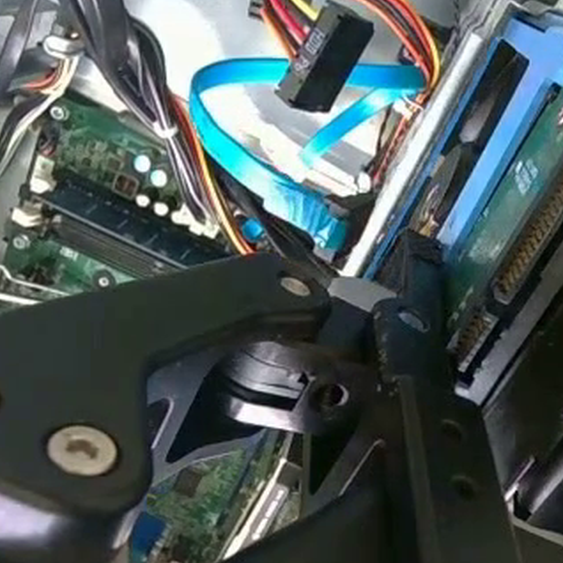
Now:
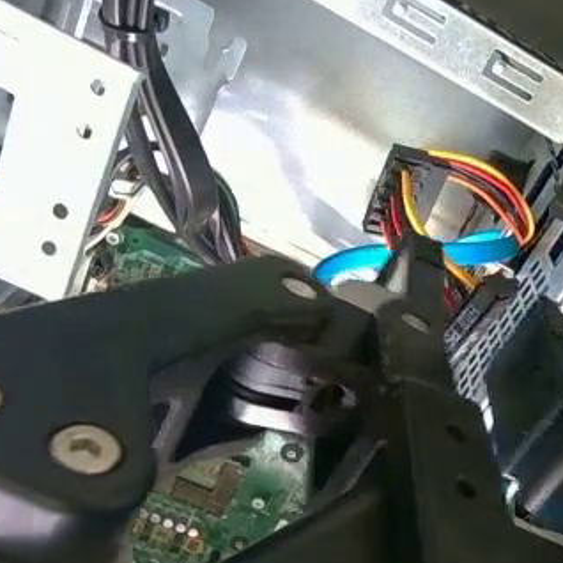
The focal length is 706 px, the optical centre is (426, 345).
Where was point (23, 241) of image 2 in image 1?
out of view
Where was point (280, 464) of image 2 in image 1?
hidden
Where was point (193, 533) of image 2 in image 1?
hidden
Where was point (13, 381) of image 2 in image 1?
on the gripper
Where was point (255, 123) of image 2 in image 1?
[195, 0]
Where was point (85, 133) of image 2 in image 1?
out of view
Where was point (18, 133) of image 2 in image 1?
out of view
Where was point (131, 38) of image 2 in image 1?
out of view
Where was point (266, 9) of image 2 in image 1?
out of view
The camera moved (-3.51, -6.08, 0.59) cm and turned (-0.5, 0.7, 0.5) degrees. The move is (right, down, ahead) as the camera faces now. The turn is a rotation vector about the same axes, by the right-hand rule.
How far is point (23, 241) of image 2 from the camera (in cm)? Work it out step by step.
Match in image 1: out of view, so can't triangulate
Estimated depth ≈ 16.0 cm
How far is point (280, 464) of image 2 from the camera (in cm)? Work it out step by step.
Match in image 1: hidden, so can't triangulate
Estimated depth ≈ 37.5 cm
